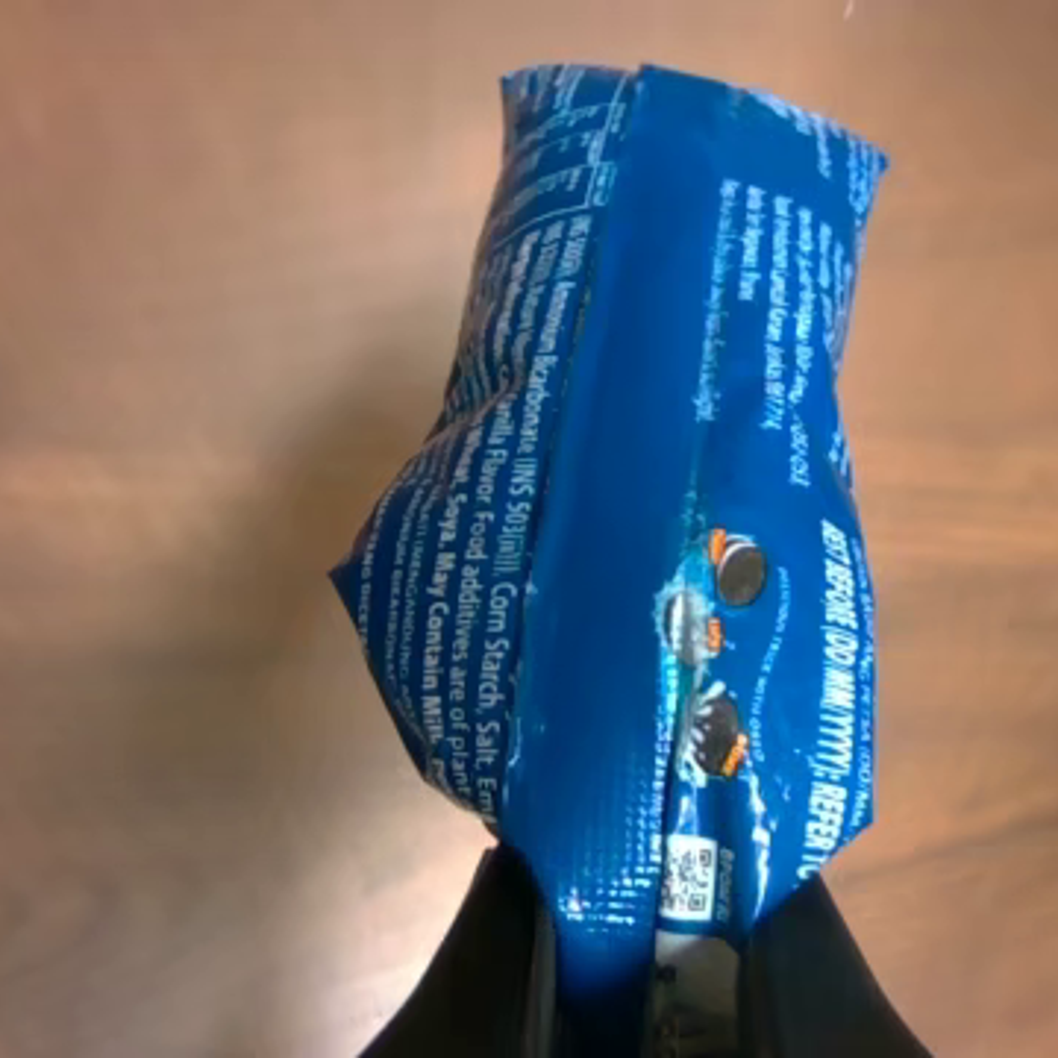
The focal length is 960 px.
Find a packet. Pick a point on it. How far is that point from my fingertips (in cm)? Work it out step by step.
Where the fingertips would meet: at (626, 870), depth ≈ 9.5 cm
Packet: at (603, 571), depth ≈ 7.5 cm
Ahead = object depth − fingertip depth = 7.5 − 9.5 = -2.0 cm
Right of the fingertips ≈ -0.2 cm
Down from the fingertips ≈ -3.1 cm
Total distance = √(ahead² + right² + down²) = √((-2.0)² + (-0.2)² + (-3.1)²) = 3.7 cm
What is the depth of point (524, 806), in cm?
7.2
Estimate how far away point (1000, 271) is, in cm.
39.9
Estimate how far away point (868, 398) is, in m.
0.393
